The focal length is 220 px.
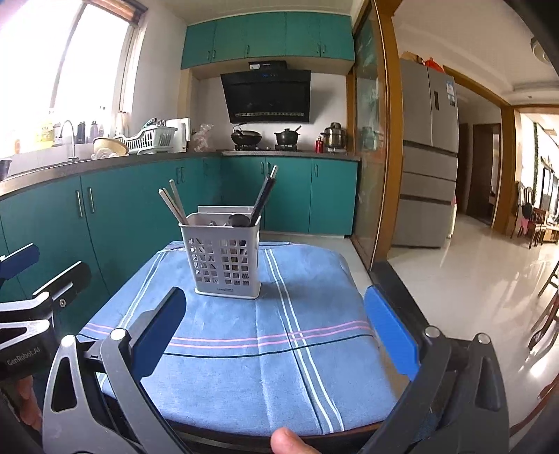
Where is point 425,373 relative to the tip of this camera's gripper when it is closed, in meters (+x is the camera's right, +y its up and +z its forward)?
(0.047, -0.011, -0.085)

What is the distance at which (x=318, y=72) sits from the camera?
1989 mm

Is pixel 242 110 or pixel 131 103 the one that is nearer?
pixel 131 103

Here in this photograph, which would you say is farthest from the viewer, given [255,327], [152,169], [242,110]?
[242,110]

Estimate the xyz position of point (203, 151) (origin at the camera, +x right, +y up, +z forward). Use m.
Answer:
(-0.662, 0.683, 1.784)

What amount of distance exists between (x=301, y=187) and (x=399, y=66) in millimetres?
1373

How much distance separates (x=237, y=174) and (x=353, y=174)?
3.535 feet

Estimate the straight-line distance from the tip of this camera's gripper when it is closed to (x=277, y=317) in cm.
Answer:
26.9

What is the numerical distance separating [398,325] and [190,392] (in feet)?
0.898

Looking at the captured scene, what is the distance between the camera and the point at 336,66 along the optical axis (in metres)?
1.747

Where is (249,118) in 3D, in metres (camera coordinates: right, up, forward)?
(-0.301, 1.209, 2.184)

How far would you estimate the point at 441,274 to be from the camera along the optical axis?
4.518ft

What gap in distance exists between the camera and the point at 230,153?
188.8 centimetres

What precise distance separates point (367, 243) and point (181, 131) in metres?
1.619

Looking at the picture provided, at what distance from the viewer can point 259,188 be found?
1.985 metres

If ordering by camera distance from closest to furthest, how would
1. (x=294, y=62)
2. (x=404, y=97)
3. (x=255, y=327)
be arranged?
(x=255, y=327) < (x=404, y=97) < (x=294, y=62)

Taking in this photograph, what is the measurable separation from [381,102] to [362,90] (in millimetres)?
589

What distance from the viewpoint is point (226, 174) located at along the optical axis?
6.461 feet

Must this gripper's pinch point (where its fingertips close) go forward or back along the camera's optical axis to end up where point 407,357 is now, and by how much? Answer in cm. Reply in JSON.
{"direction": "back", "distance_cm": 6.9}

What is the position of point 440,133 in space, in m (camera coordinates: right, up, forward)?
(1.534, 0.869, 1.440)

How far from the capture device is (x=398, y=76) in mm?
1055

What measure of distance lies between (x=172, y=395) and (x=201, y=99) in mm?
2779

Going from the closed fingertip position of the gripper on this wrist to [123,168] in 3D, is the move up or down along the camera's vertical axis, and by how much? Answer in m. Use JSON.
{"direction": "up", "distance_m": 0.294}

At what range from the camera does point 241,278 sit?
0.401 meters

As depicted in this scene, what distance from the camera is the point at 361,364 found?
0.253 metres

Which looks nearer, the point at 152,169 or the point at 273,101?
the point at 152,169

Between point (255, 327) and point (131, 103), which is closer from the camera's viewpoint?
point (255, 327)
